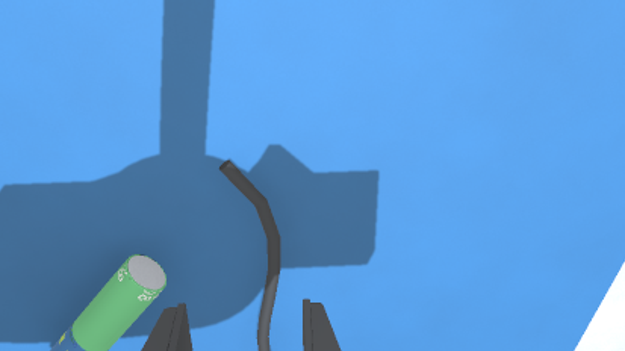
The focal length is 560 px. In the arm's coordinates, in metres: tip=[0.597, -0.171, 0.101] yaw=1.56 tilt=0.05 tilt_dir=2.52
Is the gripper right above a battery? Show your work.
Battery: at (105, 321)
Going straight down, the gripper lands at: (253, 135)
Error right in the picture: about -0.060 m
Error up in the picture: about -0.069 m
Picture right, in the arm's axes = (cos(yaw), sin(yaw)) = (cos(1.56), sin(1.56)) = (0.011, 1.000)
Picture up, in the arm's axes = (-sin(yaw), cos(yaw)) = (-1.000, 0.011)
Move = error right * picture right + error up * picture up = -0.060 * (0.011, 1.000) + (-0.069) * (-1.000, 0.011) = (0.068, -0.061) m
New position = tip + move = (0.597, -0.171) + (0.068, -0.061) = (0.665, -0.232) m
Distance to move = sqrt(0.068^2 + (-0.061)^2) = 0.091 m
Lined up (within 0.02 m)? 0.091 >= 0.02, so no
